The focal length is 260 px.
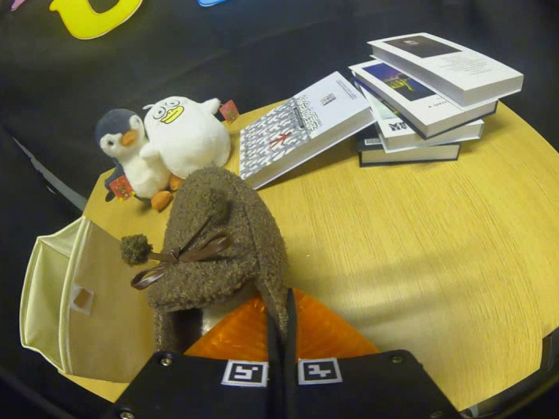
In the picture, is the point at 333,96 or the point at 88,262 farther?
the point at 333,96

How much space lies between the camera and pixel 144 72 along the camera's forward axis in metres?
0.58

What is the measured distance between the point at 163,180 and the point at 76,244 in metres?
0.27

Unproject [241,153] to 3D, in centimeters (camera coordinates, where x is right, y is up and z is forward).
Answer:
(-7.0, 11.7, 46.5)

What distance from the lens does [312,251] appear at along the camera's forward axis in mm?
342

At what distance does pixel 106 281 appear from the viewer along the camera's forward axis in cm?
28.2

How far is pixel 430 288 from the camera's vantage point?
0.26 metres

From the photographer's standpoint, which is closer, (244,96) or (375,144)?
(375,144)

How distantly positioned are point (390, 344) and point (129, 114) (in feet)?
1.93

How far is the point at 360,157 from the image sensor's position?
14.88 inches

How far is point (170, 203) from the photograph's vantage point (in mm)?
505

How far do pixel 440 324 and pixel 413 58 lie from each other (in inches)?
17.24

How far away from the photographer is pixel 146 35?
0.49 metres

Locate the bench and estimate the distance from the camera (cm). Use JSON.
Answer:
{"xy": [440, 244], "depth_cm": 27.9}

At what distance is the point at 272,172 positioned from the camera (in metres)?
0.41

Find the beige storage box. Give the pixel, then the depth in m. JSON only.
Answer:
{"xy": [85, 300], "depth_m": 0.233}

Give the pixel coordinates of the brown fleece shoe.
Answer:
[219,244]

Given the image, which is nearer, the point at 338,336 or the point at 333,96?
the point at 338,336

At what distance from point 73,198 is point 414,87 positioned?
1.26m

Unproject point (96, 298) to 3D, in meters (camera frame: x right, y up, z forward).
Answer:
(-0.231, -0.135, 0.252)
